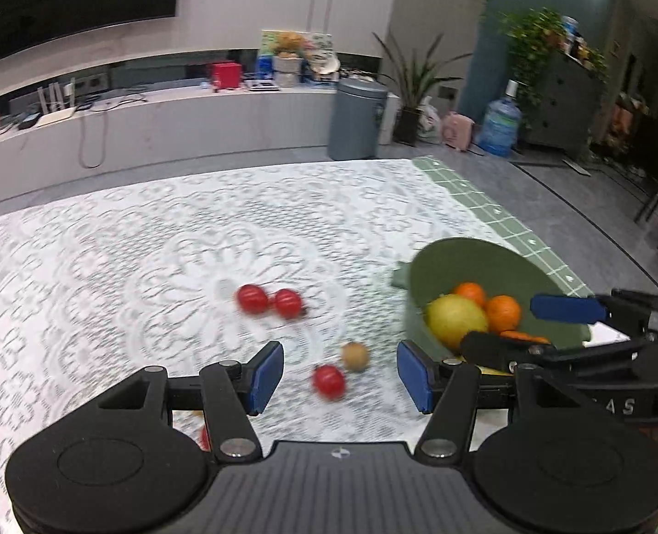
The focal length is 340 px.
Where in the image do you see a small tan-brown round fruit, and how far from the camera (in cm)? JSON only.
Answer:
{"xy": [354, 355], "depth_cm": 30.5}

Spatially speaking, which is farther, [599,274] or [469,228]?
[599,274]

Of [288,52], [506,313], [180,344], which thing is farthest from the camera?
[288,52]

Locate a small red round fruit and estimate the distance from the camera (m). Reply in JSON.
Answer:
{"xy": [328, 381], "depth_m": 0.278}

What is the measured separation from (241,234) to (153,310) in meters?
0.164

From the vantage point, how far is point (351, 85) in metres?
1.419

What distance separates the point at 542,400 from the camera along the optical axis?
0.254ft

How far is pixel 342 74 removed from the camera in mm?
1701

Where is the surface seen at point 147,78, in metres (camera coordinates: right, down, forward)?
(-0.936, -0.959, 1.381)

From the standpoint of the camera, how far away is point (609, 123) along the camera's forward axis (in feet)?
10.168

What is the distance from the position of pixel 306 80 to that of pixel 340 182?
4.425 ft

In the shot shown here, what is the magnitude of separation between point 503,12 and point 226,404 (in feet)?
9.258

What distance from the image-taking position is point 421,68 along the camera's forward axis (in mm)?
1807

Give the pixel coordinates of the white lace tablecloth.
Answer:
(131, 258)

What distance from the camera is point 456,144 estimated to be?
6.830ft

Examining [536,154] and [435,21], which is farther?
[536,154]

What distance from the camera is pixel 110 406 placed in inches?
2.77

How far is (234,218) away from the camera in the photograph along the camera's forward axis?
18.65 inches

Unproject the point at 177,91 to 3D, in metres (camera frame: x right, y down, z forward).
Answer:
(-0.736, -0.840, 1.376)

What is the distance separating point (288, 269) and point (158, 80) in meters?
1.627
